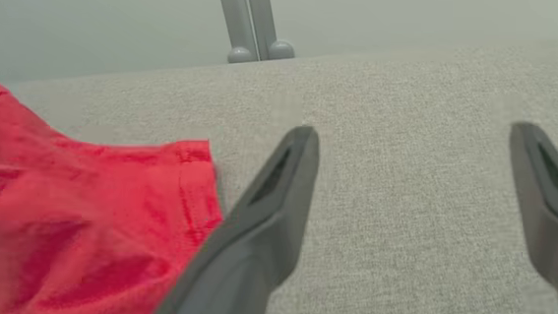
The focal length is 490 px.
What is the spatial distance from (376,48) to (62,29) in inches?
17.49

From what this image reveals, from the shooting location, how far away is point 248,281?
0.08m

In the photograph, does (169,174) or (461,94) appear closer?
(169,174)

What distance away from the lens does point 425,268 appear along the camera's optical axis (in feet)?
0.75

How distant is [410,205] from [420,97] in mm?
116

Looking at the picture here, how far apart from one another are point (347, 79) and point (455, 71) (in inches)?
3.48

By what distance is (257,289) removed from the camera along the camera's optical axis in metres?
0.08

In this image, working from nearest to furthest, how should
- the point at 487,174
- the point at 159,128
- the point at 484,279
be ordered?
the point at 484,279, the point at 487,174, the point at 159,128

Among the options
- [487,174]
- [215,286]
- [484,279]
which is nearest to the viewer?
[215,286]

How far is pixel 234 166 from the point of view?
0.31 meters

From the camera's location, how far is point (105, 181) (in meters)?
0.28

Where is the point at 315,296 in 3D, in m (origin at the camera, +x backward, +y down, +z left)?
(-0.226, 0.062, -0.017)

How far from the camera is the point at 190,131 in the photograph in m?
0.35

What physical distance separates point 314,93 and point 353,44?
0.40 metres

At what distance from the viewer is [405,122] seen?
32.2 centimetres

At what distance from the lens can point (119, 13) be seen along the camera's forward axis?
72.5 cm

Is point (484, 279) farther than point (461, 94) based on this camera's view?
No

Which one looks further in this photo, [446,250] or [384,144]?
[384,144]

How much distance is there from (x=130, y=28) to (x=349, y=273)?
605mm

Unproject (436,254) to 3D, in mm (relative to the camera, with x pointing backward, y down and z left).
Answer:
(-231, 48, -76)

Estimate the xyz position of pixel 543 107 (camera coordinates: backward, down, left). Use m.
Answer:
(-0.315, -0.033, -0.187)

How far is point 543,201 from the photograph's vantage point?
81 millimetres
